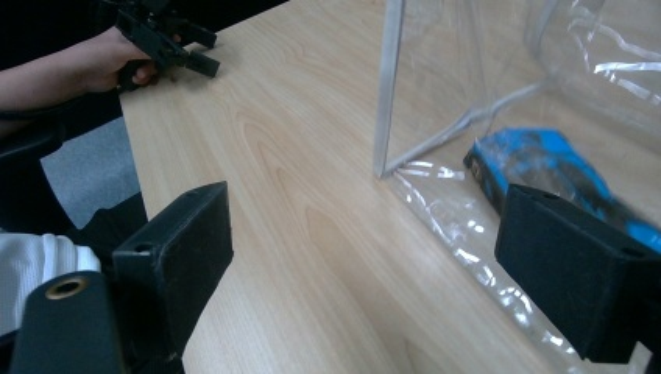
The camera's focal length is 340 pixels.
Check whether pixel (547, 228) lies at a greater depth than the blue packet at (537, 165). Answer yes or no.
No.

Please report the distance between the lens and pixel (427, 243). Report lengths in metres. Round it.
0.24

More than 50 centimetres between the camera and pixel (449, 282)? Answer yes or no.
No.

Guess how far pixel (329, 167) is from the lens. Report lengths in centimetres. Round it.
31

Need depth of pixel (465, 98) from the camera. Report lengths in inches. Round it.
13

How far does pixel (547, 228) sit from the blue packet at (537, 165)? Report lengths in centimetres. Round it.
18

